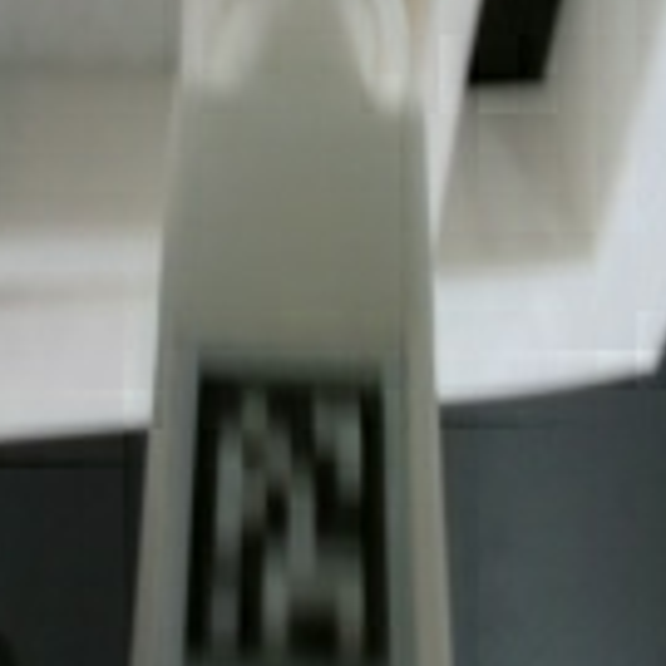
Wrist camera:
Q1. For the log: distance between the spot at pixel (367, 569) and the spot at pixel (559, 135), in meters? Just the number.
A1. 0.089

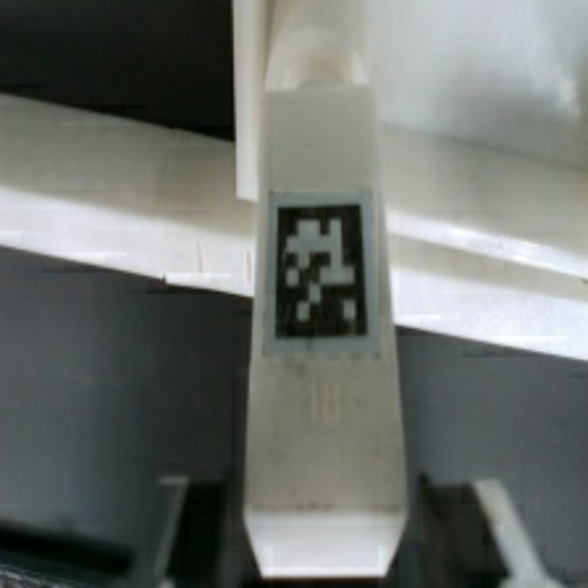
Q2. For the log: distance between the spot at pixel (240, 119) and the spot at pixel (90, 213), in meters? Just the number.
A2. 0.065

